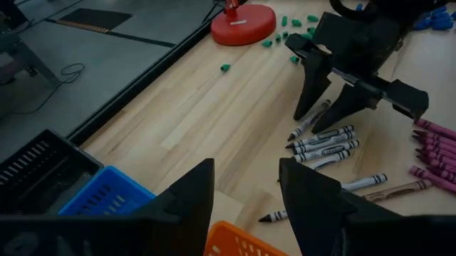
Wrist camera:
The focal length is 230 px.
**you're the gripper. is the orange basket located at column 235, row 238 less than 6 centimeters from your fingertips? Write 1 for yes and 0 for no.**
0

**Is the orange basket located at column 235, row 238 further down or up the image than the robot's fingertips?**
down

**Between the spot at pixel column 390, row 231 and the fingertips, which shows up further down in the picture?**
the spot at pixel column 390, row 231

